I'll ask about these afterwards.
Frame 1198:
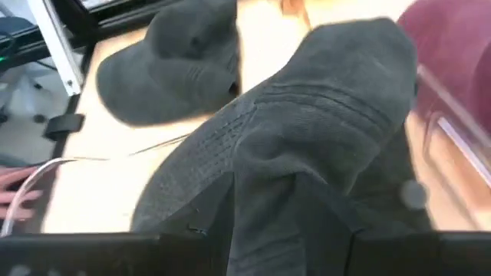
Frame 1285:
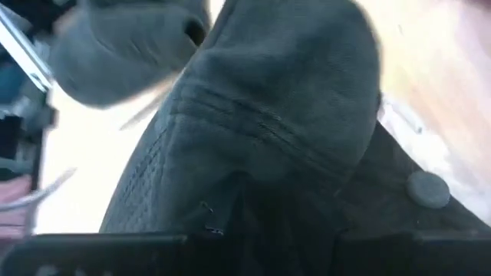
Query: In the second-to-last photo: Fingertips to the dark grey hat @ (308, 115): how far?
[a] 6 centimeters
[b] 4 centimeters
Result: b
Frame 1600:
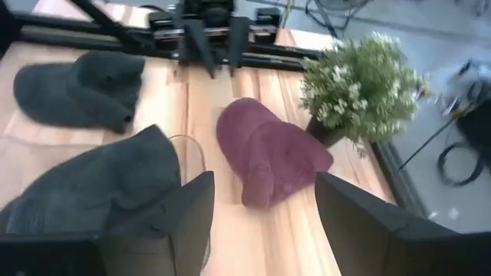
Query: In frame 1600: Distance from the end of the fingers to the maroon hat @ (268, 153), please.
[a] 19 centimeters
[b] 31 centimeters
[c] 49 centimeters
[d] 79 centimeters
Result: b
